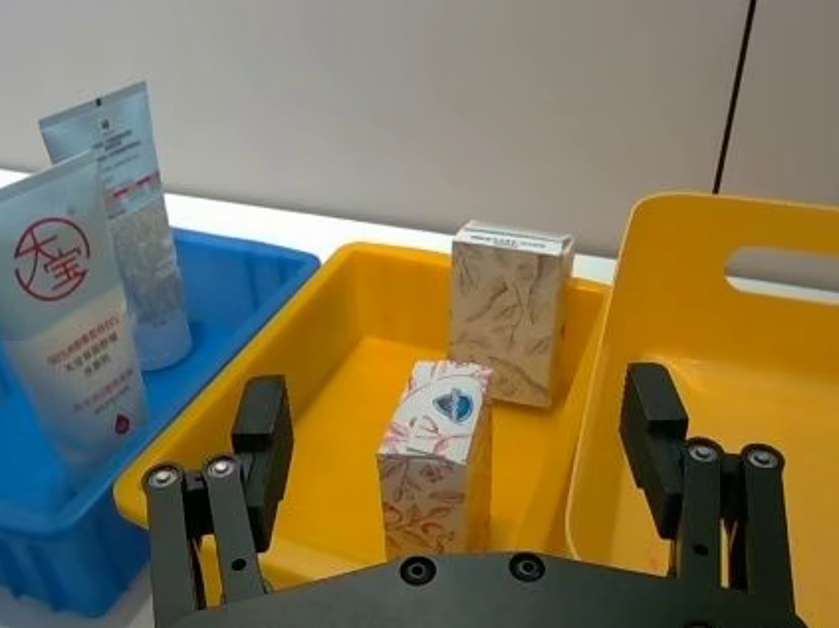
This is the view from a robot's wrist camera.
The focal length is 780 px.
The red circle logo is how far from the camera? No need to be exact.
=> 330 mm
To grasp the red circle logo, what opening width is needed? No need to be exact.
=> 33 mm
